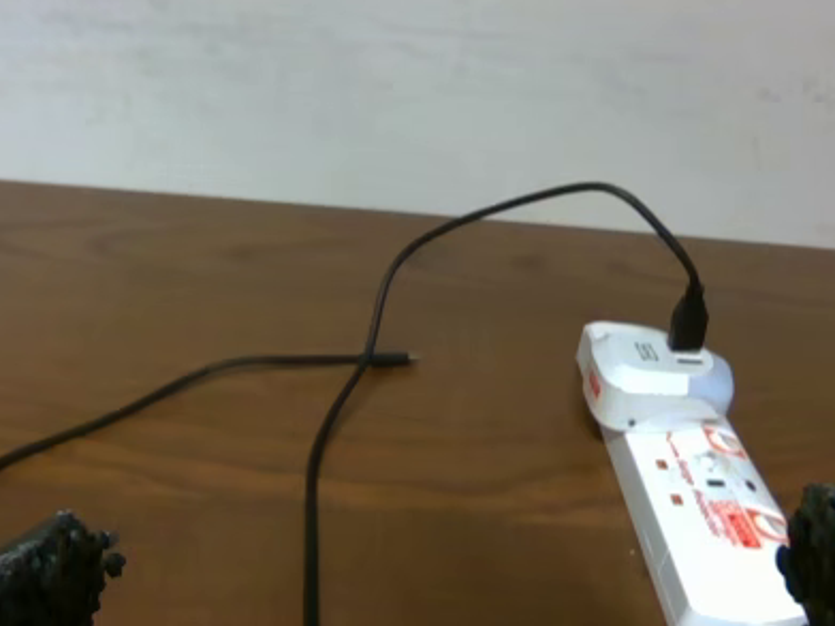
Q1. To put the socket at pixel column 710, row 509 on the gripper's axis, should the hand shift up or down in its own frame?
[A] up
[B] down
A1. [B] down

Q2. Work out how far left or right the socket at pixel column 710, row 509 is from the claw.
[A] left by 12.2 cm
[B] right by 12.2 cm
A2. [B] right by 12.2 cm

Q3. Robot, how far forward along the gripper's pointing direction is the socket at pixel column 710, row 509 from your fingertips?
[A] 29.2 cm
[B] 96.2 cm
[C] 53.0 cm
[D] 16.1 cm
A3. [D] 16.1 cm

